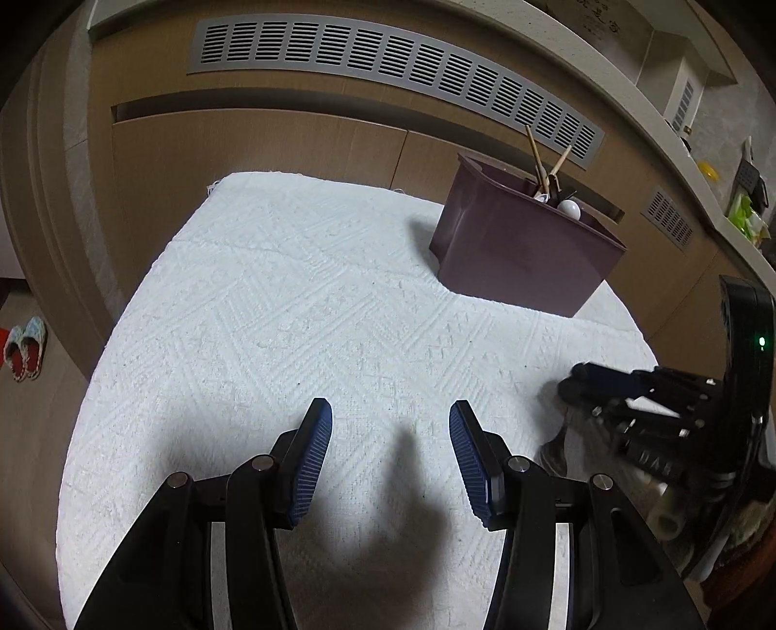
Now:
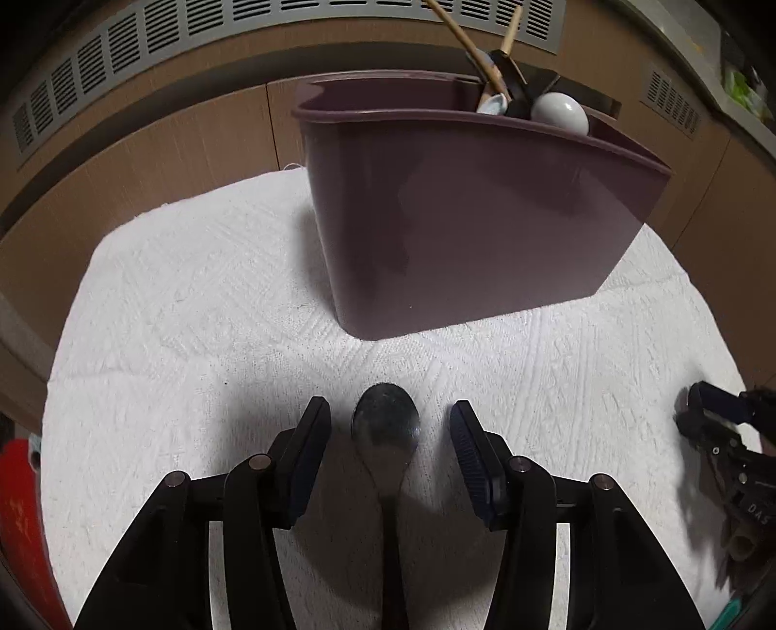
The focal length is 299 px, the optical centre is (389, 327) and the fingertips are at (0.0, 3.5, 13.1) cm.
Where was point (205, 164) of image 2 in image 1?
[345, 162]
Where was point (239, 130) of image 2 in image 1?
[377, 151]
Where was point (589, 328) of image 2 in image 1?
[565, 331]
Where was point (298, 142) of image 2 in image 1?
[410, 178]
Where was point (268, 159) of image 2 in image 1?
[385, 180]
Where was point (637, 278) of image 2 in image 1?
[602, 321]
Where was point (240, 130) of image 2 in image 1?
[378, 152]
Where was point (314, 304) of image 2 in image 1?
[424, 266]
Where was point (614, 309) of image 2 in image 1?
[583, 328]
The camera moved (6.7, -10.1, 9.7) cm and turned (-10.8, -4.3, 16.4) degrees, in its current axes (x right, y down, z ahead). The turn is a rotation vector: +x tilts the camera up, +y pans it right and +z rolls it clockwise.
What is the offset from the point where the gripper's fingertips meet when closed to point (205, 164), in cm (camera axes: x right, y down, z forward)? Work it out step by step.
In image 1: (345, 162)
Lens distortion: too large to triangulate
Depth by eye ~ 20.0 cm
Right of the camera ~ -16.4 cm
Down from the camera ~ -14.6 cm
Offset = (right, down, depth) - fingertips = (-16.4, -14.6, 20.0) - (0.0, 3.5, 13.1) = (-16.4, -18.1, 6.9) cm
Between the fingers? no
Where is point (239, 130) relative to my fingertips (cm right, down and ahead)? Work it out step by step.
In image 1: (377, 151)
Lens distortion: too large to triangulate
Depth by eye ~ 18.9 cm
Right of the camera ~ -12.7 cm
Down from the camera ~ -16.8 cm
Offset = (right, down, depth) - fingertips = (-12.7, -16.8, 18.9) - (0.0, 3.5, 13.1) = (-12.7, -20.3, 5.8) cm
Between the fingers? no
